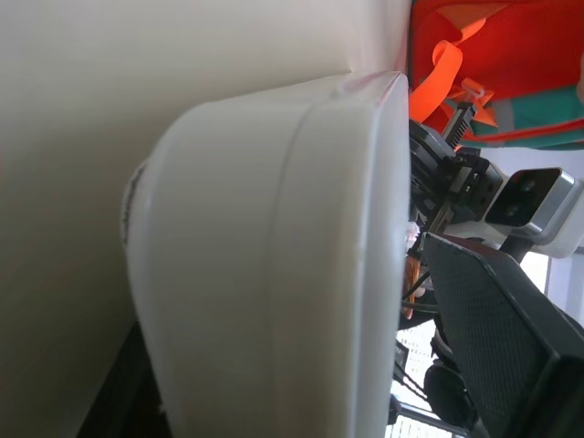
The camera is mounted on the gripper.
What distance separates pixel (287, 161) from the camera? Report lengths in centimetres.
Approx. 5.5cm

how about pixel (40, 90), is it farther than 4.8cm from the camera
Yes

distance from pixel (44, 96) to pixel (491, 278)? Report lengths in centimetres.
Approx. 8.9cm

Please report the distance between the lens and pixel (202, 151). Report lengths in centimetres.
Approx. 6.0cm

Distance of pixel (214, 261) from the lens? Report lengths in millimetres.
Approx. 54mm

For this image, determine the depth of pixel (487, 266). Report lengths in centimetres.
Approx. 7.2cm

